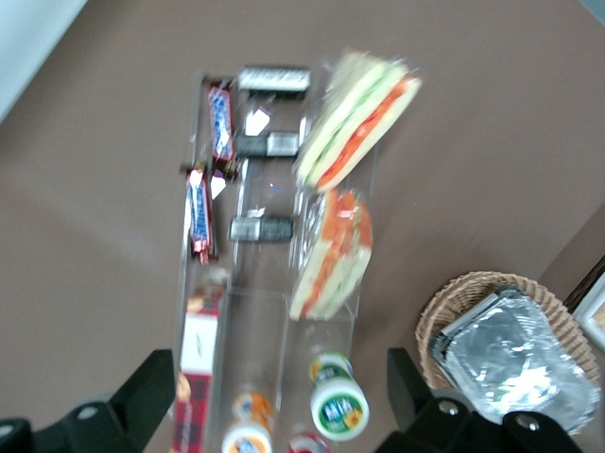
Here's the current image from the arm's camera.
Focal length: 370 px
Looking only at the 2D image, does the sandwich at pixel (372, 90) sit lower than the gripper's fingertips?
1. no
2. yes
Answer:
1.
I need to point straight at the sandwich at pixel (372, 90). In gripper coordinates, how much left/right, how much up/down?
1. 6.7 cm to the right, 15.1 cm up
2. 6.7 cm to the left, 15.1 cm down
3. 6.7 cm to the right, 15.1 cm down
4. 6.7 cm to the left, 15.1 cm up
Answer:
1.
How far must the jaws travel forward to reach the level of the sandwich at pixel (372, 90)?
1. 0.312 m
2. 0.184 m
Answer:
2.
